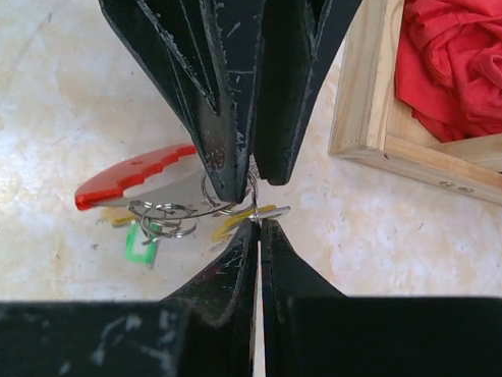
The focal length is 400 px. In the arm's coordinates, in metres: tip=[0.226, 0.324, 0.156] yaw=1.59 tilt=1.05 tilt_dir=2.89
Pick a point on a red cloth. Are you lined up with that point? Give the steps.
Red cloth: pixel (498, 56)
Where the gripper would land if lowered vertically: (176, 222)
Gap right in the picture ≈ 0.226 m
Gap up in the picture ≈ 0.132 m
Picture right, in the arm's axes = (cos(yaw), sin(yaw)) = (cos(1.59), sin(1.59)) = (-0.019, 1.000)
Picture up, in the arm's axes = (-sin(yaw), cos(yaw)) = (-1.000, -0.019)
Move = gap right × picture right + gap up × picture up = 0.226 × (-0.019, 1.000) + 0.132 × (-1.000, -0.019) = (-0.136, 0.223) m
New position = tip + move = (0.226, 0.324) + (-0.136, 0.223) = (0.090, 0.547) m
Distance to move = √((-0.136)² + 0.223²) = 0.261 m
Lined up (within 0.02 m)? 0.261 ≥ 0.02, so no
